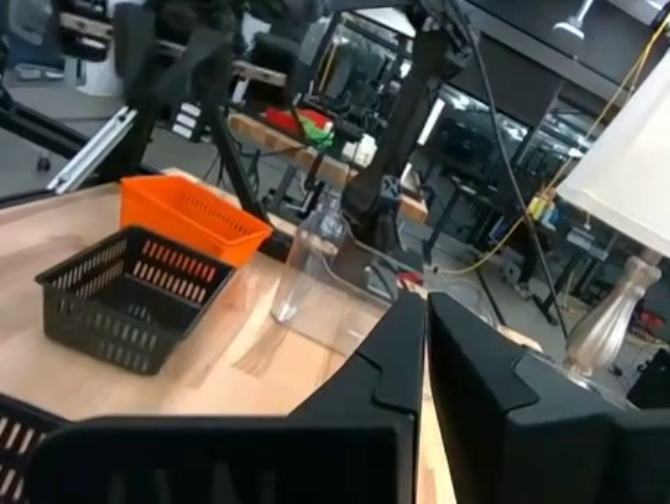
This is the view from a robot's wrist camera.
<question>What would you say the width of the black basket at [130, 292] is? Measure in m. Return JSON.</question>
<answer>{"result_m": 0.136}</answer>
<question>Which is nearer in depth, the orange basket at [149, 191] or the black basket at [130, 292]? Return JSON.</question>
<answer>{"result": "black basket"}</answer>
